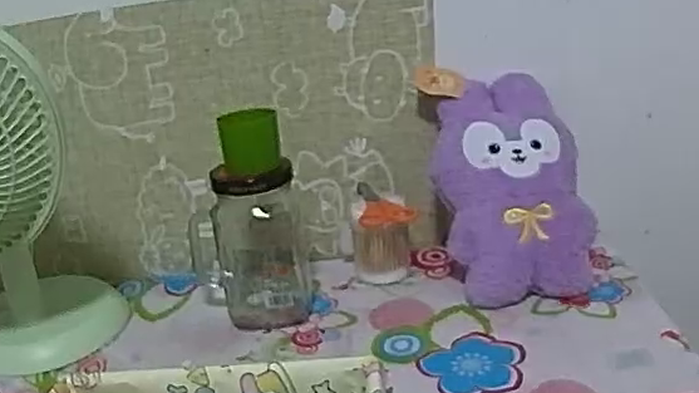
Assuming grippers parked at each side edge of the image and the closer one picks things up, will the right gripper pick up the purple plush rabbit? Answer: yes
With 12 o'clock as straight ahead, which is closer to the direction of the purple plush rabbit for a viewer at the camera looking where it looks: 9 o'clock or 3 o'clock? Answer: 3 o'clock
